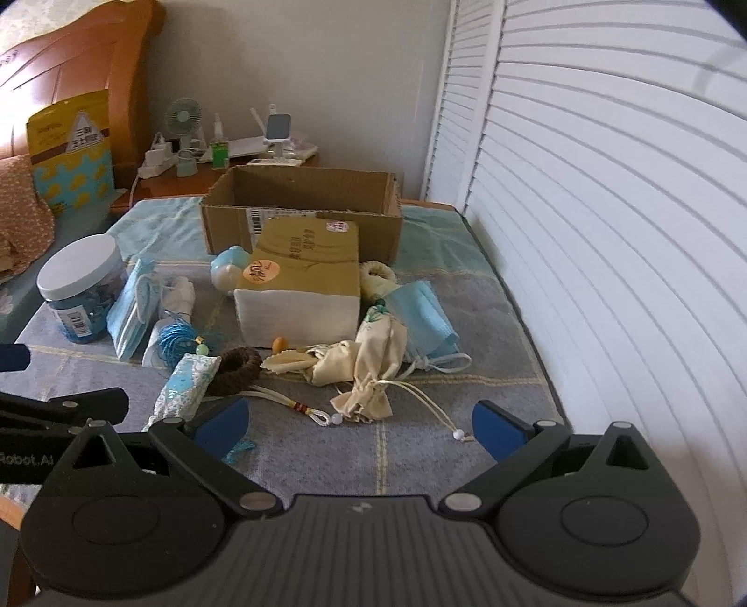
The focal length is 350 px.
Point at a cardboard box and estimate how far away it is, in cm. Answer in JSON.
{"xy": [297, 292], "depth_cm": 25.0}
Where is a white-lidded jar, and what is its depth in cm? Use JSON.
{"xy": [84, 277], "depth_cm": 23.4}
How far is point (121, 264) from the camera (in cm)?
28.3
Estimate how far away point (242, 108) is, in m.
0.869
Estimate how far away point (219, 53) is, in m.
0.741
